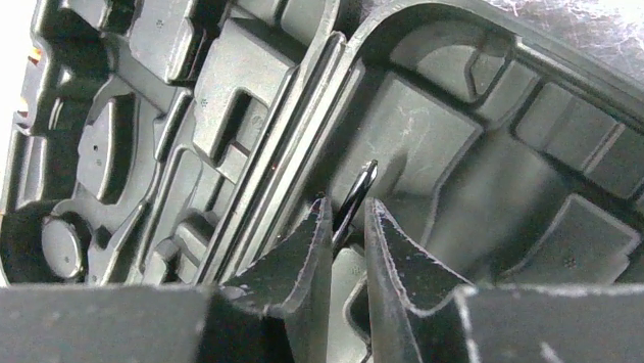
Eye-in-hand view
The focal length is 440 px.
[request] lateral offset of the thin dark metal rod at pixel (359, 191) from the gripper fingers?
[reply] Right: 0.4 centimetres
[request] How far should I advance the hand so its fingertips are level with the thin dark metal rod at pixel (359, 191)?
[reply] 0.7 centimetres
